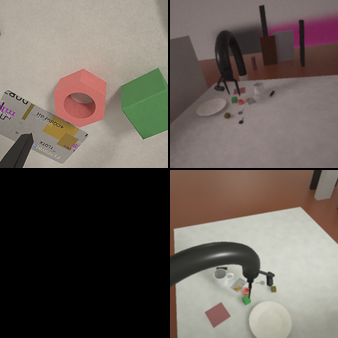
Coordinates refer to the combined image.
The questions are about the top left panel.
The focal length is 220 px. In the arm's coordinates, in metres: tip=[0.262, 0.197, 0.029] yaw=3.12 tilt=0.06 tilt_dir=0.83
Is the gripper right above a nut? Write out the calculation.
Nut: at (77, 109)
Going straight down, the gripper lands at: (113, 77)
Offset right in the image ~ -0.030 m
Offset up in the image ~ -0.027 m
Image right, in the arm's axes = (cos(yaw), sin(yaw)) = (cos(3.12), sin(3.12)) = (-1.000, 0.022)
Image up, in the arm's axes = (-sin(yaw), cos(yaw)) = (-0.022, -1.000)
Move = offset right * image right + offset up * image up = -0.030 * (-1.000, 0.022) + (-0.027) * (-0.022, -1.000) = (0.031, 0.026) m
Goal = tip + move = (0.262, 0.197) + (0.031, 0.026) = (0.293, 0.223) m
Length of the move = sqrt(0.031**2 + 0.026**2) = 0.040 m
Lined up (within 0.02 m)? 0.040 >= 0.02, so no
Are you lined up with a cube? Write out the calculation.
Cube: at (150, 104)
Going straight down, the gripper lands at: (113, 77)
Offset right in the image ~ 0.025 m
Offset up in the image ~ -0.002 m
Image right, in the arm's axes = (cos(yaw), sin(yaw)) = (cos(3.12), sin(3.12)) = (-1.000, 0.022)
Image up, in the arm's axes = (-sin(yaw), cos(yaw)) = (-0.022, -1.000)
Move = offset right * image right + offset up * image up = 0.025 * (-1.000, 0.022) + (-0.002) * (-0.022, -1.000) = (-0.025, 0.003) m
Goal = tip + move = (0.262, 0.197) + (-0.025, 0.003) = (0.237, 0.200) m
Length of the move = sqrt((-0.025)**2 + 0.003**2) = 0.025 m
Lined up (within 0.02 m)? 0.025 >= 0.02, so no
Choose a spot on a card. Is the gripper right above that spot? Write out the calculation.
Card: at (38, 122)
Going straight down, the gripper lands at: (113, 77)
Offset right in the image ~ -0.071 m
Offset up in the image ~ -0.050 m
Image right, in the arm's axes = (cos(yaw), sin(yaw)) = (cos(3.12), sin(3.12)) = (-1.000, 0.022)
Image up, in the arm's axes = (-sin(yaw), cos(yaw)) = (-0.022, -1.000)
Move = offset right * image right + offset up * image up = -0.071 * (-1.000, 0.022) + (-0.050) * (-0.022, -1.000) = (0.072, 0.048) m
Goal = tip + move = (0.262, 0.197) + (0.072, 0.048) = (0.334, 0.245) m
Length of the move = sqrt(0.072**2 + 0.048**2) = 0.087 m
Lined up (within 0.02 m)? 0.087 >= 0.02, so no
